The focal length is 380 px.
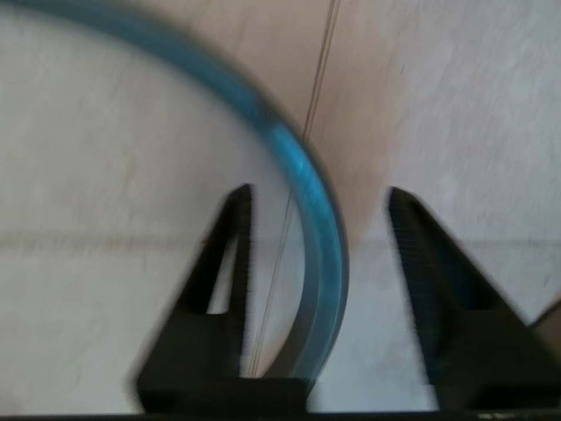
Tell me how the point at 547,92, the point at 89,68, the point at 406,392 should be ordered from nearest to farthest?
the point at 89,68 → the point at 547,92 → the point at 406,392

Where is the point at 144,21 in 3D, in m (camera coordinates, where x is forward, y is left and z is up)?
(0.114, 0.041, 0.057)

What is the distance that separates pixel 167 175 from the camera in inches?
5.50

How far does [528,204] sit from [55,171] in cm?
22.1

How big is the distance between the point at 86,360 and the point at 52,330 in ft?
0.078

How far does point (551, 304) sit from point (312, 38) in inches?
9.90

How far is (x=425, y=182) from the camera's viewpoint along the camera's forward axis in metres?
0.173

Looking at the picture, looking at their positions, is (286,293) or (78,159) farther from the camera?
(286,293)

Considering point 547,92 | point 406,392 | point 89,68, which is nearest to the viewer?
point 89,68

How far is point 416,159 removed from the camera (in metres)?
0.165

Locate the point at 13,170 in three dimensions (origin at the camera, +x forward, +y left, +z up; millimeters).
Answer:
(123, 87, 13)

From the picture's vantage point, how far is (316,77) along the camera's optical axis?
135mm

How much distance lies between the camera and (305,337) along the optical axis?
0.172 m

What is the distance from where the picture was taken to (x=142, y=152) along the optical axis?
13.3cm

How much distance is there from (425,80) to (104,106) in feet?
0.385

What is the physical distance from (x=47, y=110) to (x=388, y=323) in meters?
0.199

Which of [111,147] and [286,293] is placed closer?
[111,147]

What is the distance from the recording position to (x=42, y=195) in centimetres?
13.0

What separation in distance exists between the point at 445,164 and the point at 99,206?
0.481ft

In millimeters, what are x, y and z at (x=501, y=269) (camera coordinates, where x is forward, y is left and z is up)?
(221, -135, -36)

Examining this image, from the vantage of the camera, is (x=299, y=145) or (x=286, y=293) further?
(x=286, y=293)

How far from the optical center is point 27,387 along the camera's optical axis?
17.0 centimetres

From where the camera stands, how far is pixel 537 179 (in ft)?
0.612
